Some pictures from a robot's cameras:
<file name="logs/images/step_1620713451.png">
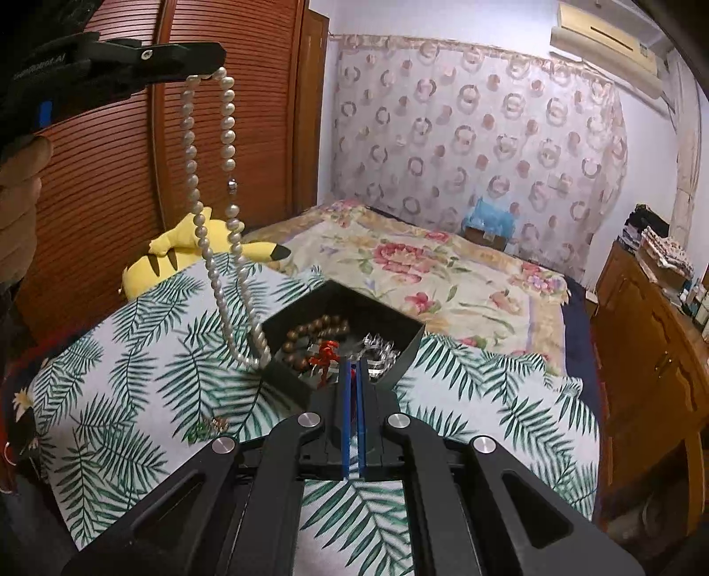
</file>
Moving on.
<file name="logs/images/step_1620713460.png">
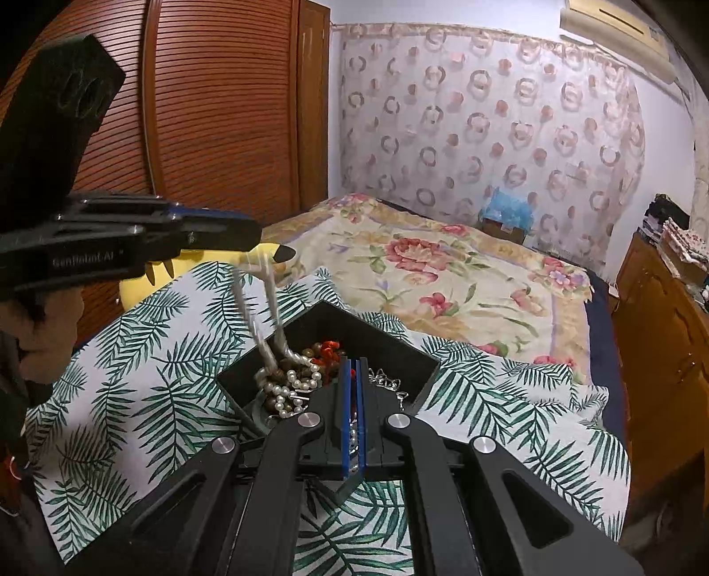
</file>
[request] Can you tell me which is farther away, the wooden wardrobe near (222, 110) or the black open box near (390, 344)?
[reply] The wooden wardrobe is more distant.
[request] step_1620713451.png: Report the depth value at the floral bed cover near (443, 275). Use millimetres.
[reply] 1042 millimeters.
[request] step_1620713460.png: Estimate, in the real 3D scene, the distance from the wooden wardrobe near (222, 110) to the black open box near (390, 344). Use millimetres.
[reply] Roughly 1077 millimeters.
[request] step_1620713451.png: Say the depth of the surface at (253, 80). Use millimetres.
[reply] I'd estimate 844 millimeters.
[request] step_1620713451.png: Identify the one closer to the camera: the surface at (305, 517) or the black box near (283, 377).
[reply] The surface at (305, 517), by the look of it.
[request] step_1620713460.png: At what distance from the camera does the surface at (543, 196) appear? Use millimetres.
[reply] It's about 1422 millimeters away.
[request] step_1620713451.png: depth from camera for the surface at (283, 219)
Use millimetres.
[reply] Roughly 1411 millimeters from the viewpoint.
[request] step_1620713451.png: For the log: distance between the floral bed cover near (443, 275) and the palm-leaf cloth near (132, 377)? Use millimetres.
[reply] Roughly 1034 millimeters.
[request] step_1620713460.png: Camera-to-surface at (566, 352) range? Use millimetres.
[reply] 622 millimeters.
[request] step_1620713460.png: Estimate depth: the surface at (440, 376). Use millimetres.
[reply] It's 256 millimeters away.
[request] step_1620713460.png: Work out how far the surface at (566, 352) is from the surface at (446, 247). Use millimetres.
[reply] About 657 millimeters, straight-line.
